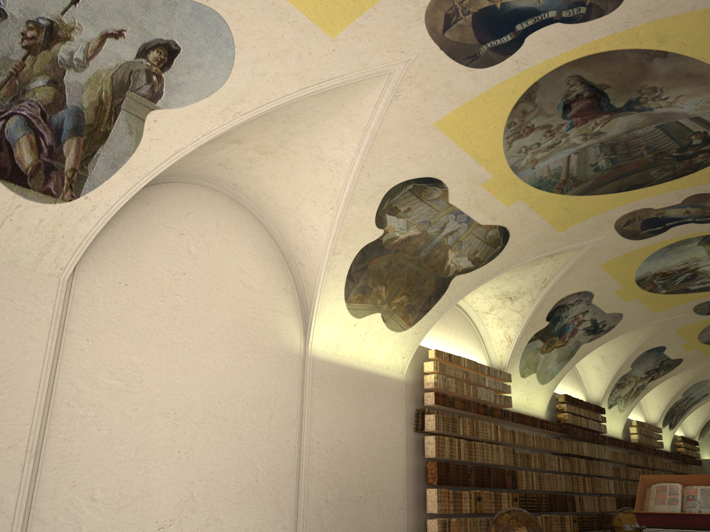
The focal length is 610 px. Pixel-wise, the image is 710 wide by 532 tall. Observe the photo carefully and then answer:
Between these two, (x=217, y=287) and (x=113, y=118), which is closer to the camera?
(x=113, y=118)

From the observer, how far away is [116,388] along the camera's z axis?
8.45 meters

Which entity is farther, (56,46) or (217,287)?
(217,287)

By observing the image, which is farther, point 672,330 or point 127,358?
point 672,330

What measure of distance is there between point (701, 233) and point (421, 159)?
800cm

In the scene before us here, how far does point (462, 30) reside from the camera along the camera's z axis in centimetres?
819

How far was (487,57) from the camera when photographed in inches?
342

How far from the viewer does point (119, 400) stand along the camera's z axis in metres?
8.45

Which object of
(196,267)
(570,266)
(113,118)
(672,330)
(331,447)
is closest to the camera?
(113,118)

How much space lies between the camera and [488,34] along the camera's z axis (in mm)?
8285

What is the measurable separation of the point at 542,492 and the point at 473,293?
267 inches

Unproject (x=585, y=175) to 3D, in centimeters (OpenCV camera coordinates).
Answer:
(441, -197, 1177)

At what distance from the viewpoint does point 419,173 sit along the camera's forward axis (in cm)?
1074

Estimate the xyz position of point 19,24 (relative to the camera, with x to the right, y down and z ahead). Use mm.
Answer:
(-3624, -2739, 6632)

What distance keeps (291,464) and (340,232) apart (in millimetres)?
4168

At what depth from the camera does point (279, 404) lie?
35.3 feet

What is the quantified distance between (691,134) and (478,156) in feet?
11.7

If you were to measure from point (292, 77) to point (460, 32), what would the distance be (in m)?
2.33

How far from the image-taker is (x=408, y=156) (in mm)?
10307

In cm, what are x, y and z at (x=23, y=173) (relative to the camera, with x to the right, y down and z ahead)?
(-402, -127, 745)

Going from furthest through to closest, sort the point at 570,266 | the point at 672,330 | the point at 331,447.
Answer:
the point at 672,330 > the point at 570,266 > the point at 331,447

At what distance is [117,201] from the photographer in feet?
27.3

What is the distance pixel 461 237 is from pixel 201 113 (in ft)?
20.7
